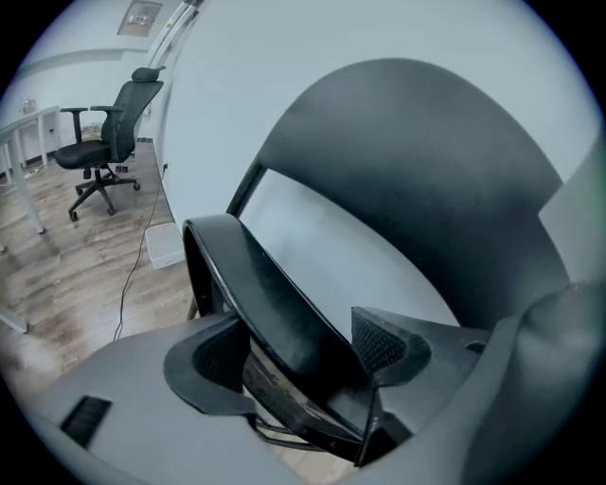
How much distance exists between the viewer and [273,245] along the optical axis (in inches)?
10.59

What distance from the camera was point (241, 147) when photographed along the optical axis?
0.823ft

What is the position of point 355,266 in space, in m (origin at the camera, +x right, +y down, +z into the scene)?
(0.073, 0.037, 0.191)

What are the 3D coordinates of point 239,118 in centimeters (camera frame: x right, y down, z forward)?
(-13.7, -26.0, 23.5)

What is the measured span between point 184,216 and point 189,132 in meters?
0.398

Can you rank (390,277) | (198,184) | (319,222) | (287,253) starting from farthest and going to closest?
(198,184) > (287,253) > (319,222) > (390,277)

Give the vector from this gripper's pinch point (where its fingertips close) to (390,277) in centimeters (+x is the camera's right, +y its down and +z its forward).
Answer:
(10.5, -0.6, 5.5)

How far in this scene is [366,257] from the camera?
17.8 cm

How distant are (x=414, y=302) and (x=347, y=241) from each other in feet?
0.407

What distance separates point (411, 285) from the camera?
0.497 feet

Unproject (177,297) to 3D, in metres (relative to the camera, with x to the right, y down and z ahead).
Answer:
(-0.631, 0.290, 0.552)

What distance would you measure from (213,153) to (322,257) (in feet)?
1.286

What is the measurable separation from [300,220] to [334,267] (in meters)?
0.091

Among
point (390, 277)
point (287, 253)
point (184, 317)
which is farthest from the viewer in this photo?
point (184, 317)

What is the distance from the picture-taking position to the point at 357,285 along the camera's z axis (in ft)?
0.643

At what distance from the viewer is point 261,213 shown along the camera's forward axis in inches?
10.56

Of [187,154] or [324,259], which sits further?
[187,154]

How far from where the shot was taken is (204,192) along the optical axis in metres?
0.387

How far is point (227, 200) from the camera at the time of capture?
0.320 meters

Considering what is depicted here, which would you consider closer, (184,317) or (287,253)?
(287,253)

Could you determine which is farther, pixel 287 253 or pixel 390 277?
pixel 287 253

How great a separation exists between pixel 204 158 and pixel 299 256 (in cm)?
41.7

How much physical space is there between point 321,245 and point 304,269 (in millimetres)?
59

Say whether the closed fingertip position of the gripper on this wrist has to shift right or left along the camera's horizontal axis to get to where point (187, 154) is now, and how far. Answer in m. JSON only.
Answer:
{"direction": "left", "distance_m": 0.470}

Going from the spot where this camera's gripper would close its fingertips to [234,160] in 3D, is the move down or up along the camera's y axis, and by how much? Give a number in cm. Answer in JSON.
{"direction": "up", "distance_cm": 23.1}

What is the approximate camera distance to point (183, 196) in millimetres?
544

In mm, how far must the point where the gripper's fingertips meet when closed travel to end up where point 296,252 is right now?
140
